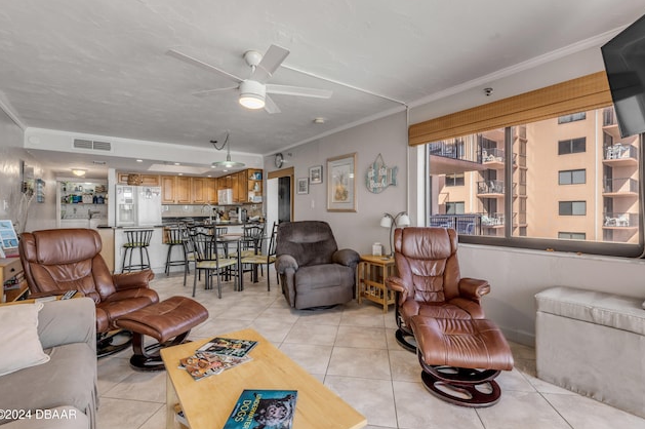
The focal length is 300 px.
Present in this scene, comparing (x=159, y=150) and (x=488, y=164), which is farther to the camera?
(x=159, y=150)

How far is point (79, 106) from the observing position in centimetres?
346

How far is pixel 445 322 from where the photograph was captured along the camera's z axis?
6.92 ft

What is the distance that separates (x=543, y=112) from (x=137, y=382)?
3.71m

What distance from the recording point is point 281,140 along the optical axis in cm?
525

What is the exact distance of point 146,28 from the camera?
203cm

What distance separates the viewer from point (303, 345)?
260 centimetres

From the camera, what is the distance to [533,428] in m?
1.61

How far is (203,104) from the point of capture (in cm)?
344

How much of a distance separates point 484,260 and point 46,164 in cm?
752

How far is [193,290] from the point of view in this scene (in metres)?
4.22

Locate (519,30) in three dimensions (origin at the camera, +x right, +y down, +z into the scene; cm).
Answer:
(139, -129, 210)

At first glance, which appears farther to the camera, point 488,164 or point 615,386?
point 488,164

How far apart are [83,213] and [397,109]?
8.61 m

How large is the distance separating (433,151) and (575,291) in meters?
1.96

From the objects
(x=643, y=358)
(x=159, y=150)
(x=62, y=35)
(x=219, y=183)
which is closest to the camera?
(x=643, y=358)

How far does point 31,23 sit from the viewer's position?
1.96 meters

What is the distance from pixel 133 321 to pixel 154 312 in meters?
0.15

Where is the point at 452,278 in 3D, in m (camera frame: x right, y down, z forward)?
(1.17, 0.57, 2.67)

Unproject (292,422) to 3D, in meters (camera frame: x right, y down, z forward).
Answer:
(-0.11, 0.76, 1.09)

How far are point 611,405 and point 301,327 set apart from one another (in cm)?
228

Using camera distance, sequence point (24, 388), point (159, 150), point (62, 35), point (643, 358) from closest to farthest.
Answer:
point (24, 388) → point (643, 358) → point (62, 35) → point (159, 150)

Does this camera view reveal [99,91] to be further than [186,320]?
Yes
